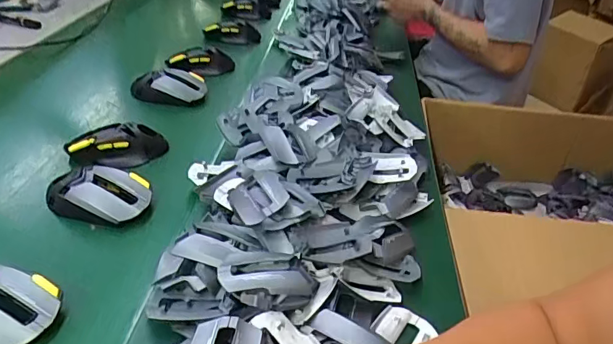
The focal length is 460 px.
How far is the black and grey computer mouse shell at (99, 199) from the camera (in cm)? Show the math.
Endpoints: (49, 185), (151, 205)
True span ≈ 11.5 cm
Apparent span = √((151 − 49)² + (205 − 185)²) = 104 px
Depth = focal length × true span ÷ apparent span = 460 × 11.5 ÷ 104 = 50.9 cm
